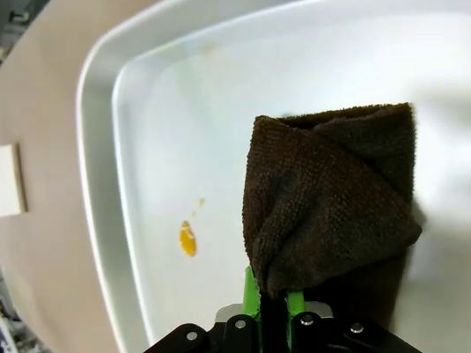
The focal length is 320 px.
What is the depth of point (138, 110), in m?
0.209
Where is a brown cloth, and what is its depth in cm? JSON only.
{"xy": [327, 210], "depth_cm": 11.7}
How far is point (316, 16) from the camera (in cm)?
13.5
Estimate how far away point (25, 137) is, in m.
0.359
